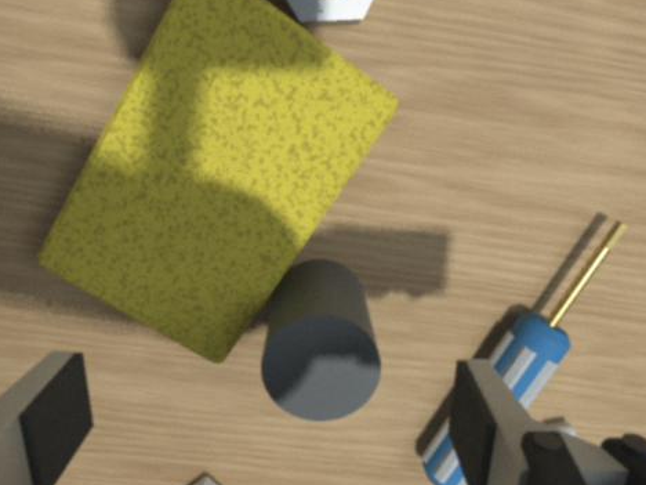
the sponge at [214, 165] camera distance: 16.0 cm
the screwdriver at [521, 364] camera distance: 18.7 cm
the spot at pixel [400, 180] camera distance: 18.9 cm
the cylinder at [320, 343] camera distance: 15.0 cm
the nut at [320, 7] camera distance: 15.7 cm
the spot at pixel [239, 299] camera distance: 17.2 cm
